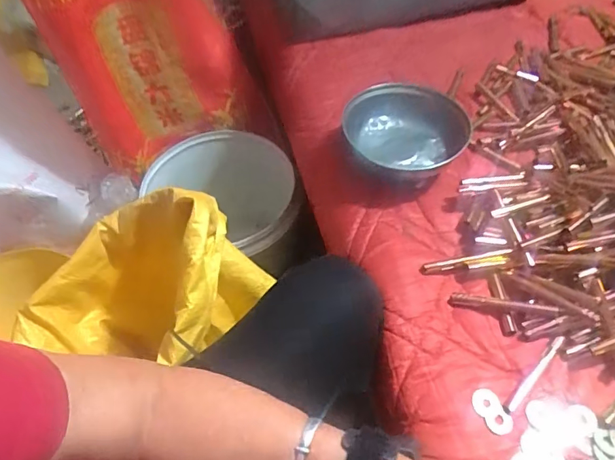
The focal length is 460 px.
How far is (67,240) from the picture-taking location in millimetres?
944

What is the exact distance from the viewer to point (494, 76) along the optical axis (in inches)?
24.84

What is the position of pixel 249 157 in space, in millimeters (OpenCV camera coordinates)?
(-114, -143, 903)

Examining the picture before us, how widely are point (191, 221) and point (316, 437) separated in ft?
0.87

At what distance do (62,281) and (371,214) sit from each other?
1.324 ft

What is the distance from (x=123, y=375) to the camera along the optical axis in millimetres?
318

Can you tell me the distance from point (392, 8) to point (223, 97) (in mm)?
356

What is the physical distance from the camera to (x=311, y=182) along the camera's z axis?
622 millimetres

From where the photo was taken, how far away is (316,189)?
0.61 m

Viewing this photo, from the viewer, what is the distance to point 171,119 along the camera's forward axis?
0.88 metres

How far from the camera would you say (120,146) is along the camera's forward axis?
934 millimetres

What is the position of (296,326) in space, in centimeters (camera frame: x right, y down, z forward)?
(-1.1, 9.6, 45.7)

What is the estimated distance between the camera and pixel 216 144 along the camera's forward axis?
881 millimetres

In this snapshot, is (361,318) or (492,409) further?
(361,318)

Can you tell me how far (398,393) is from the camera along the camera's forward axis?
39.7 cm

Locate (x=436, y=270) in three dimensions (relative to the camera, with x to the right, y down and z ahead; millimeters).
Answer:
(128, 40, 455)

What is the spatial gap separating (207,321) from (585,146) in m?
0.47

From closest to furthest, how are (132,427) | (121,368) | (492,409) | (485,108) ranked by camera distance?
(132,427), (121,368), (492,409), (485,108)

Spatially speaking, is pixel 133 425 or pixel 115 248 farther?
pixel 115 248

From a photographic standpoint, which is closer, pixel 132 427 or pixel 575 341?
pixel 132 427

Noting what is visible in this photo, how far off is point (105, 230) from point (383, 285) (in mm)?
376

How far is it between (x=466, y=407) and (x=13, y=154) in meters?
0.91

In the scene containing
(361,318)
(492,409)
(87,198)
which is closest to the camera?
(492,409)
